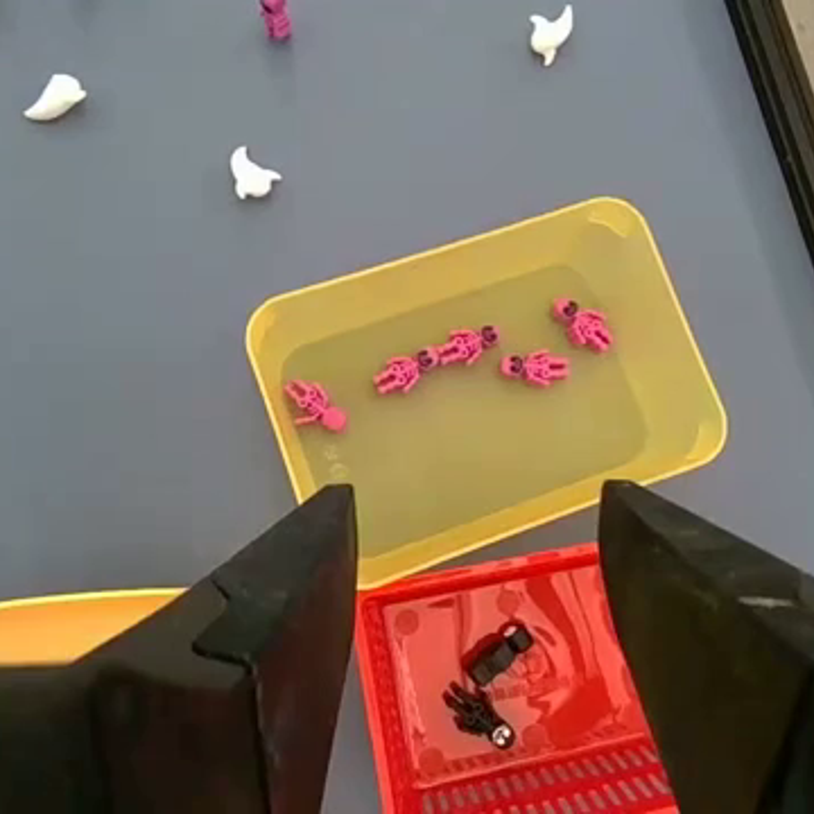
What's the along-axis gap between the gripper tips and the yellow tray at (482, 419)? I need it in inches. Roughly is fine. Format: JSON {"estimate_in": 10}
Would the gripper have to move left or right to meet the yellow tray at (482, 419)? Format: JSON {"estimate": "right"}
